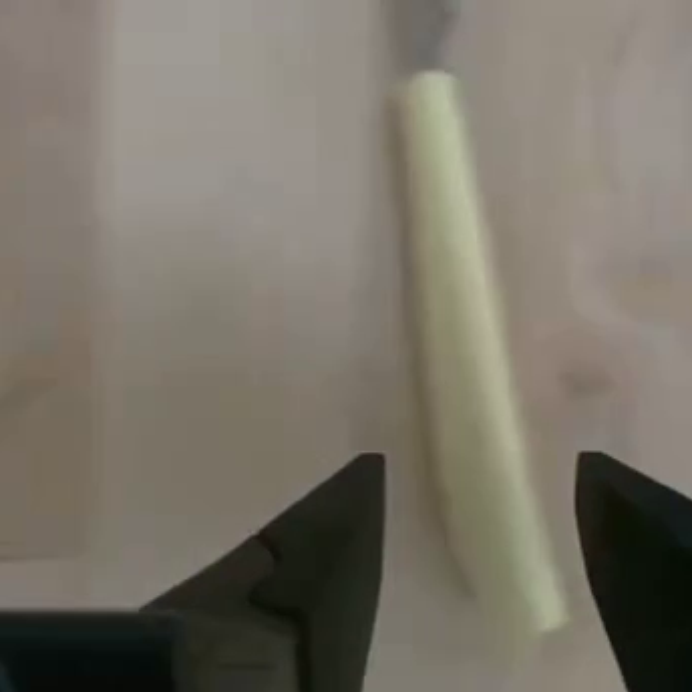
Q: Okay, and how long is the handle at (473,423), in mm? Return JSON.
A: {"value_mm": 124}
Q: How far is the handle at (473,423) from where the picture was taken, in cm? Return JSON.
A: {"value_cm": 14}
